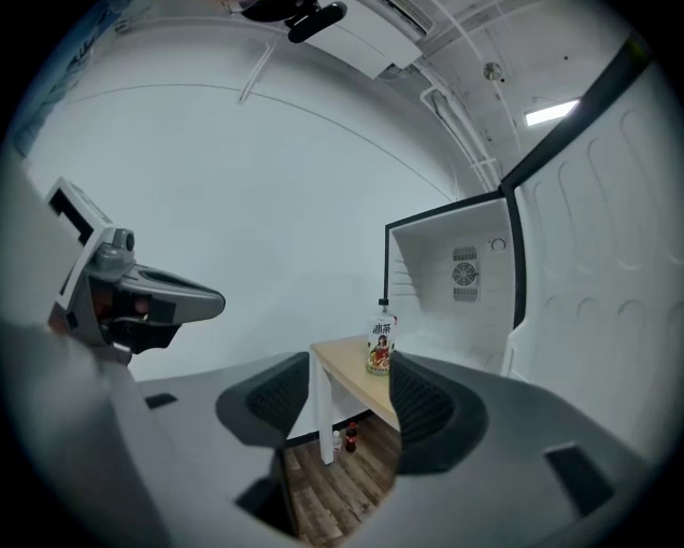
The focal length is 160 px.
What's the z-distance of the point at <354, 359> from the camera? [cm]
Approximately 53.3 centimeters
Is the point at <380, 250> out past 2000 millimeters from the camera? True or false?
False
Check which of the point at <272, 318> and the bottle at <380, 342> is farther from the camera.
The point at <272, 318>
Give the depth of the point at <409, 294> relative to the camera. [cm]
Approximately 59.5 centimeters
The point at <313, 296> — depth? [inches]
Approximately 33.1 inches
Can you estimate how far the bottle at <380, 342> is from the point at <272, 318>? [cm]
Approximately 53.3 centimeters
